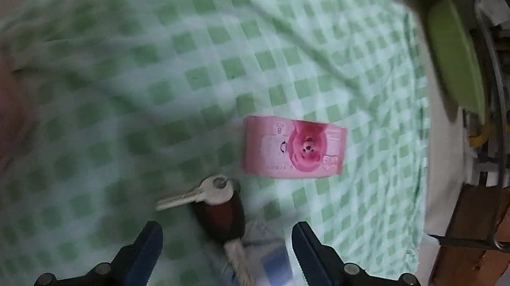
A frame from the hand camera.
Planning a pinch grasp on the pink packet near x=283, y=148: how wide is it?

Something like 4.1cm.

